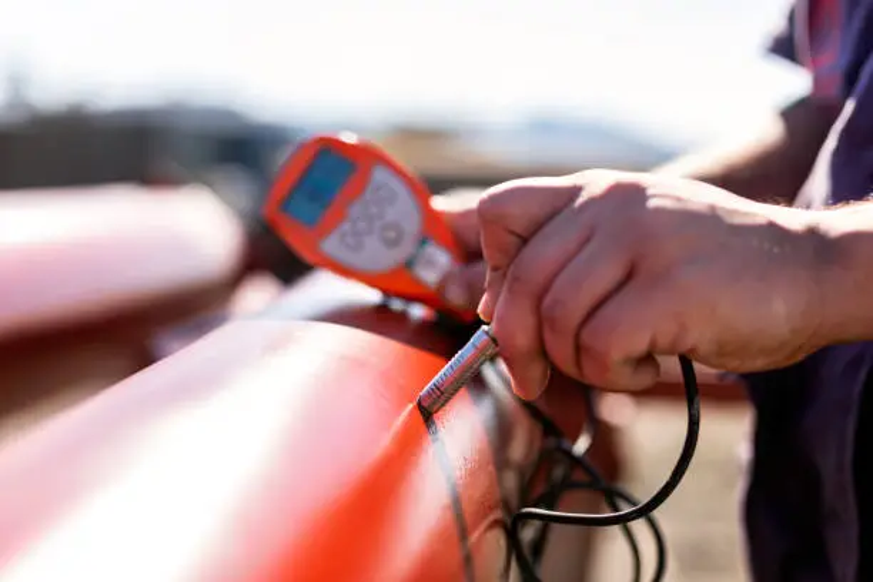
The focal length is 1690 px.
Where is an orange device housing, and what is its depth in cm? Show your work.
Location: (360, 211)
Edge pixels: (284, 163), (474, 313)
Size in the image = sqrt((474 - 284)^2 + (313 - 163)^2) = 242 px
Actual size ≈ 10.5 cm
Depth = focal length * actual size / size in the image = 1690 * 10.5 / 242 = 73.3 cm
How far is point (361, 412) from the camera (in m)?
0.567
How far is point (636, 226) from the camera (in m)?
0.524
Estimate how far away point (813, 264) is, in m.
0.536
